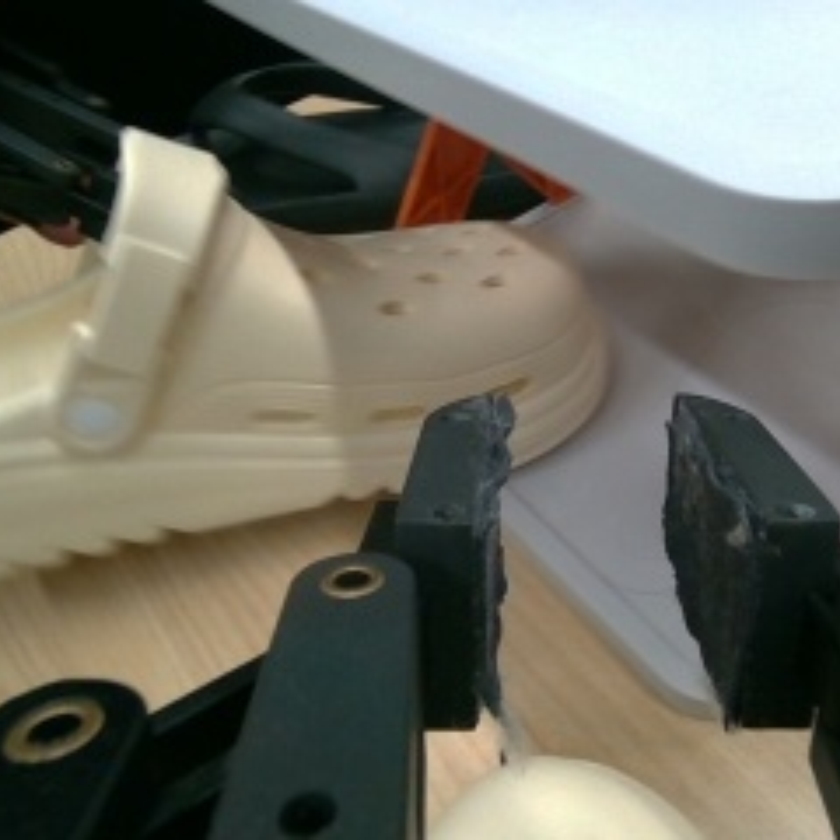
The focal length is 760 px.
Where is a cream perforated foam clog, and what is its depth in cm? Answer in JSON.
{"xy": [197, 393], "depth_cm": 22.8}
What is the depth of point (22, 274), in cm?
43.3
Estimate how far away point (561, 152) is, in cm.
12.3
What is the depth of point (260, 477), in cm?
24.9
